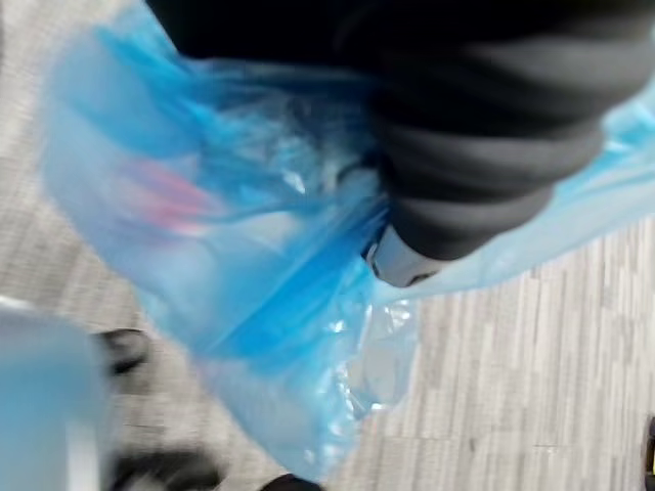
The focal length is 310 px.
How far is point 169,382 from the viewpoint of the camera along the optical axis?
0.53 m

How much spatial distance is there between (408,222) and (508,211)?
18 mm

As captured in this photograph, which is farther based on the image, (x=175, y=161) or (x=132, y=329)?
(x=132, y=329)

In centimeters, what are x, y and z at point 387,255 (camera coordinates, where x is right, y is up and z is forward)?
(1.4, 0.0, 8.5)

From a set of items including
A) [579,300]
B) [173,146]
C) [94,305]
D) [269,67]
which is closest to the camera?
[269,67]

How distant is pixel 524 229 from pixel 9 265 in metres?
0.63

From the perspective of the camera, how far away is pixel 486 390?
87.6cm

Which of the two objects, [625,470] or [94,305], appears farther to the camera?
[625,470]

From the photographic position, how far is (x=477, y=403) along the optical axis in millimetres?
856

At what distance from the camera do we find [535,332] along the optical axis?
1.00m

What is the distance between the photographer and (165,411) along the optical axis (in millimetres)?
522

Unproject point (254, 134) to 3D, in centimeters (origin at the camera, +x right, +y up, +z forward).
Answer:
(-3.0, 4.4, 11.3)

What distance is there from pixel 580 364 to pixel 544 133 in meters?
1.40

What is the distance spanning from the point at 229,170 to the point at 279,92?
0.131ft

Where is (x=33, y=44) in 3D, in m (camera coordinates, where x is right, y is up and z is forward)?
(-0.467, 0.323, 0.468)

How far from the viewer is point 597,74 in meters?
0.04

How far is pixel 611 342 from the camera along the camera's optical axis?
121.8 centimetres

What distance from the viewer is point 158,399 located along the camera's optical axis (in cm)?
51.5

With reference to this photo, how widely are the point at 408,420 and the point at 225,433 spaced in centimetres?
42.9

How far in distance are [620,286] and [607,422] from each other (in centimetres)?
54.7

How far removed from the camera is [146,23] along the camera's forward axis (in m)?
0.16

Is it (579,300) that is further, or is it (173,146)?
(579,300)

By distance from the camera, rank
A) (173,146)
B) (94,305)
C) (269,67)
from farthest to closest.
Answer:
(94,305), (173,146), (269,67)
